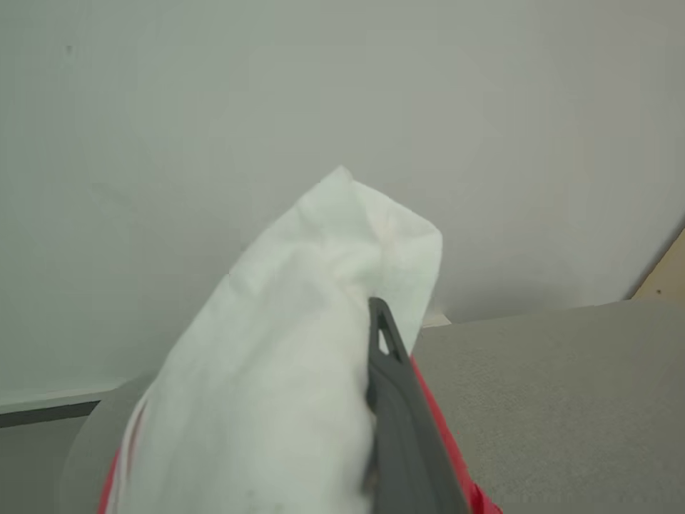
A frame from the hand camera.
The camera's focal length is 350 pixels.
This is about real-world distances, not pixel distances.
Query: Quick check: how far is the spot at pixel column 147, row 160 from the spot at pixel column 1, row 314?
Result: 0.303 m
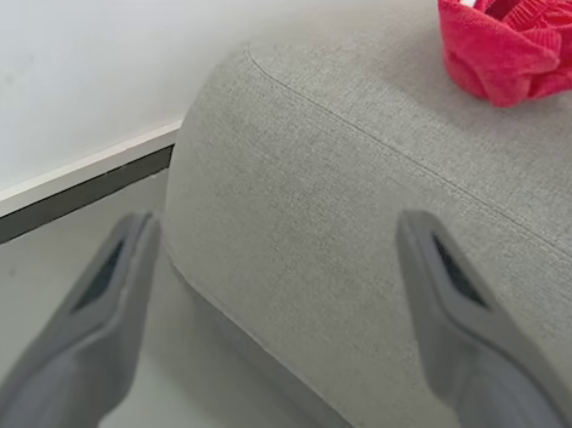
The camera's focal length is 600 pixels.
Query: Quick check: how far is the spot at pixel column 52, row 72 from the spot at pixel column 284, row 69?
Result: 0.291 m
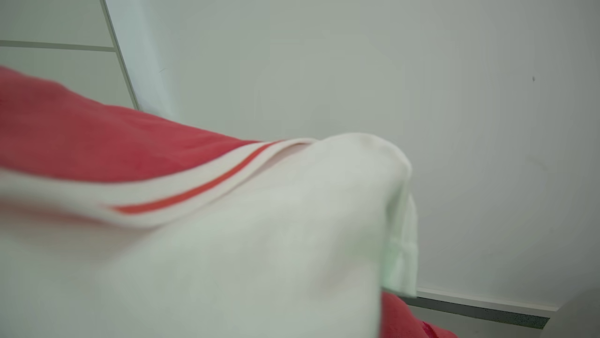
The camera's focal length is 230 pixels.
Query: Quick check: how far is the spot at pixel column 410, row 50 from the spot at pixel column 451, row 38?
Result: 0.074 m
